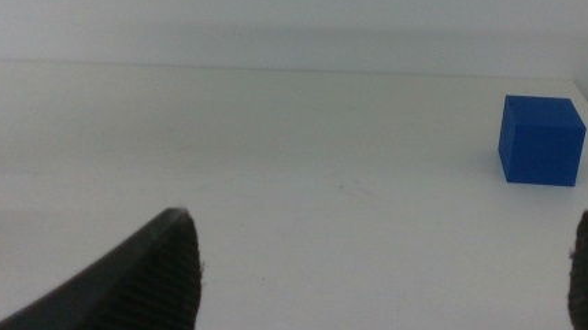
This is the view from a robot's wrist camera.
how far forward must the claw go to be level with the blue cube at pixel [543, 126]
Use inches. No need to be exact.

13 inches

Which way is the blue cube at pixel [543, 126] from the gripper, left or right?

right

